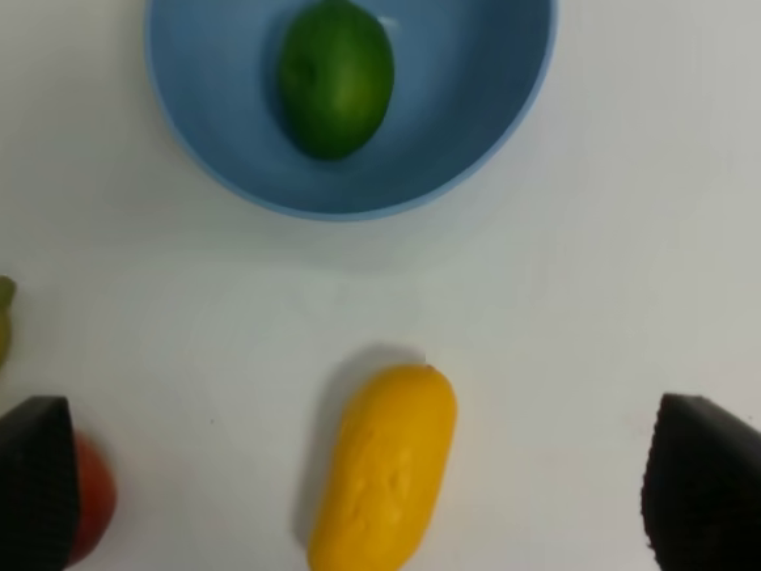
> Suppose the picture is rotated 360 degrees. Which side of the gripper would the apple then be on, left or right?
left
> If the mango's image x-coordinate (increasing rightward) were mistakenly reported using the apple's, would the value be too large or too small?
too small
